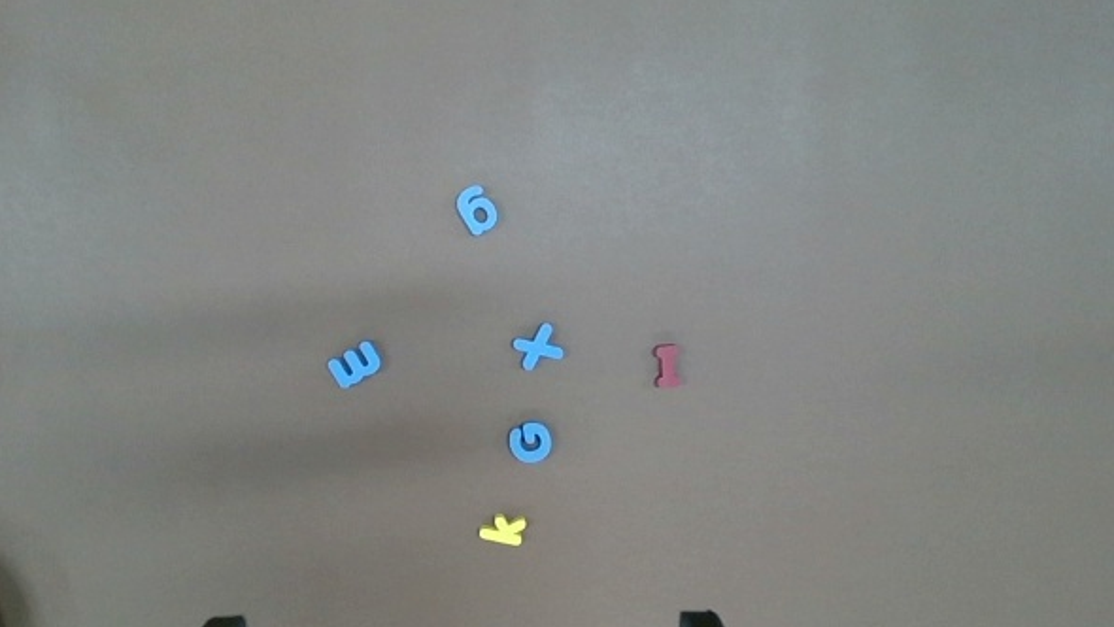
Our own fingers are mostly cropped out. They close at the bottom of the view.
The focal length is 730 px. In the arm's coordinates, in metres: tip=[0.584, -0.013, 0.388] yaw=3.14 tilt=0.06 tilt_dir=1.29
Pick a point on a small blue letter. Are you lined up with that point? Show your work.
Small blue letter: pixel (469, 203)
Going straight down, the gripper lands at: (503, 346)
Error right in the picture: about -0.022 m
Error up in the picture: about 0.105 m
Picture right, in the arm's axes = (cos(yaw), sin(yaw)) = (cos(3.14), sin(3.14)) = (-1.000, 0.002)
Picture up, in the arm's axes = (-sin(yaw), cos(yaw)) = (-0.002, -1.000)
Move = error right * picture right + error up * picture up = -0.022 * (-1.000, 0.002) + 0.105 * (-0.002, -1.000) = (0.022, -0.105) m
Goal = tip + move = (0.584, -0.013) + (0.022, -0.105) = (0.606, -0.118) m
Distance to move = sqrt(0.022^2 + (-0.105)^2) = 0.107 m
Lined up (within 0.02 m)? 0.107 >= 0.02, so no
